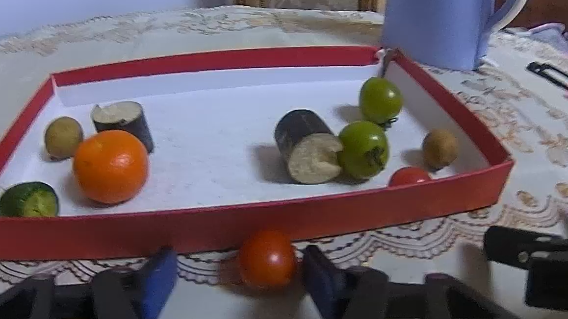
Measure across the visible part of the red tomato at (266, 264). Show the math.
Actual span: about 2.5 cm
Opposite edges: (262, 230), (270, 289)
Span in pixels = sqrt((270 - 262)^2 + (289 - 230)^2) = 60 px
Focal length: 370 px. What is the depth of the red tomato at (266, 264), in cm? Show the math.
Depth = focal length * actual span / span in pixels = 370 * 2.5 / 60 = 15.4 cm
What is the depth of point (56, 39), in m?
0.498
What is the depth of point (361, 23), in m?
0.537
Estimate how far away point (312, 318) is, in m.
0.140
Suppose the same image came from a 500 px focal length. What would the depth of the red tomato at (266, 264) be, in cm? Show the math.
Depth = focal length * actual span / span in pixels = 500 * 2.5 / 60 = 20.8 cm
